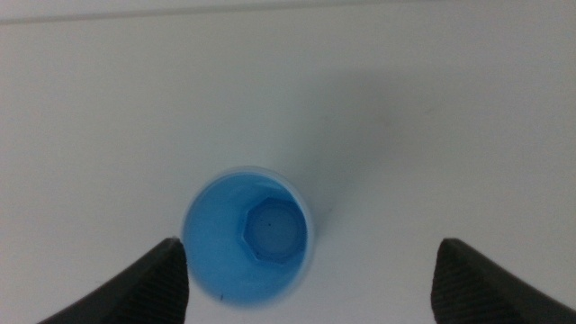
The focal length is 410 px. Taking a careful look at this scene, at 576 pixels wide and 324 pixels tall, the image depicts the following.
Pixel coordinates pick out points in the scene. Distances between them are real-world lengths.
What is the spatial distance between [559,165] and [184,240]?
0.766 ft

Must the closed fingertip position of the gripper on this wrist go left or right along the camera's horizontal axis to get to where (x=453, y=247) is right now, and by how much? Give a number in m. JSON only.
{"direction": "right", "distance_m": 0.038}

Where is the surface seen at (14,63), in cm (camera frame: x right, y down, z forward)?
(-22.8, -8.6, 34.8)

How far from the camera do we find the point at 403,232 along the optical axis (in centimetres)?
26.8

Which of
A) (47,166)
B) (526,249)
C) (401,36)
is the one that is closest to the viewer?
(526,249)

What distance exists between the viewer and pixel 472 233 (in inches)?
10.25

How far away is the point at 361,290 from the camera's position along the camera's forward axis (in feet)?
0.878

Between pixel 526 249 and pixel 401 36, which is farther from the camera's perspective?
pixel 401 36

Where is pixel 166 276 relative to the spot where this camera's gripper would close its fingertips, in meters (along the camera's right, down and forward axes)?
(-0.036, -0.004, -0.018)

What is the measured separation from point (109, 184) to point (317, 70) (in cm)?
18.0

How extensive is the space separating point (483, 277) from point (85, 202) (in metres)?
0.300

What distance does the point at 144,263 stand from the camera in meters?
0.099

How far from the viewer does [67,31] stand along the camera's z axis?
342mm

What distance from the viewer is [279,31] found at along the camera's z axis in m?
0.306

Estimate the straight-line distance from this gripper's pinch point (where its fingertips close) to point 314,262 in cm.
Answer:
16.1

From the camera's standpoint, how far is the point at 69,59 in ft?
1.110

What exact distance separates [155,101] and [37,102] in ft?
0.347

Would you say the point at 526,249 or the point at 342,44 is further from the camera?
the point at 342,44

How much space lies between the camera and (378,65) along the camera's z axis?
28.7 cm

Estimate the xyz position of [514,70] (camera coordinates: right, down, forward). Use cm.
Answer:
(15.4, -6.2, 27.0)

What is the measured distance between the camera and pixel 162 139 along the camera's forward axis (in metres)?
0.312

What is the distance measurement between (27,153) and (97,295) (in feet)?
0.994

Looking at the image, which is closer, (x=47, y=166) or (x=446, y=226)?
(x=446, y=226)

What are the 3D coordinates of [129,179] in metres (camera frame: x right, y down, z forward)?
(-0.117, 0.012, 0.313)

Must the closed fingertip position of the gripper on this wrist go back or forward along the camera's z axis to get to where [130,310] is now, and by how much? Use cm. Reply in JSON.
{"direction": "back", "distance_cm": 3.6}

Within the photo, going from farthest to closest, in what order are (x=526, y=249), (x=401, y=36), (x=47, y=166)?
(x=47, y=166) → (x=401, y=36) → (x=526, y=249)

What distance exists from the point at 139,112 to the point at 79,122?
0.172 ft
